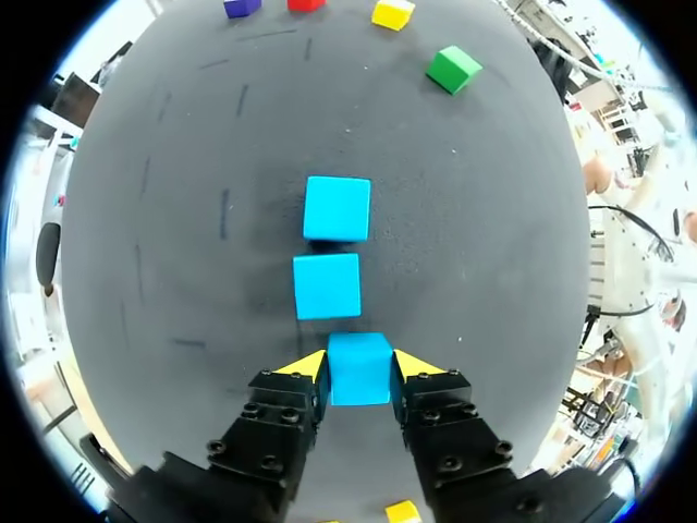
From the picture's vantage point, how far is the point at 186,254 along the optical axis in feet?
0.397

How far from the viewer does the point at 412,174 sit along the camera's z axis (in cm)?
13.9

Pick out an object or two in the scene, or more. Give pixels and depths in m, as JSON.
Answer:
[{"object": "blue cube", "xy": [358, 369], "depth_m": 0.100}]

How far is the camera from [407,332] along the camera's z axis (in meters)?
0.143

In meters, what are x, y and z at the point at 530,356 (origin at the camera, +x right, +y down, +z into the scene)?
(0.166, 0.088, 0.163)

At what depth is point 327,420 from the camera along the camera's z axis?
13.9 centimetres

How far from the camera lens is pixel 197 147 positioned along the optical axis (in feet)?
0.384

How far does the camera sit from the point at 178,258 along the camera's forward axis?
0.393 feet

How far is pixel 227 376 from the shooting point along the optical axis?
12.8 centimetres

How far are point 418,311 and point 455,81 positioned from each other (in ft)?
0.590

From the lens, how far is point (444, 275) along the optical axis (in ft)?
0.475

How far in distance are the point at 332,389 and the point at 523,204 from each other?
197 millimetres

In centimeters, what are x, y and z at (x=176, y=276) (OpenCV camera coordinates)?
(-12.4, 0.7, 12.0)

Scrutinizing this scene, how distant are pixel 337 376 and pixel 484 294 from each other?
0.118 metres

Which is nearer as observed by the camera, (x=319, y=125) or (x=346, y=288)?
(x=346, y=288)

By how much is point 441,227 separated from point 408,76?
0.129 metres

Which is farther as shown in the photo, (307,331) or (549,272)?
(549,272)

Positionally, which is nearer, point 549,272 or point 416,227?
point 416,227
